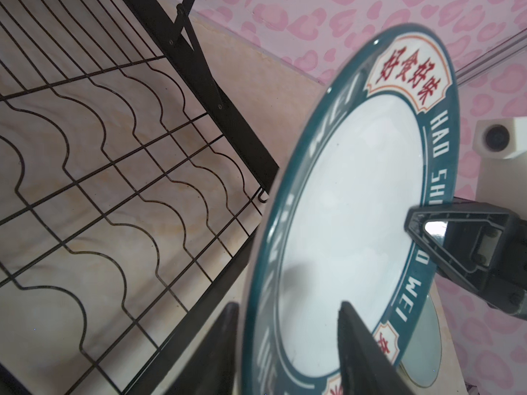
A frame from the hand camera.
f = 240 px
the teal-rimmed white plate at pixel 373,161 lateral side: right
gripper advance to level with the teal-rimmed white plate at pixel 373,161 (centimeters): 6.4
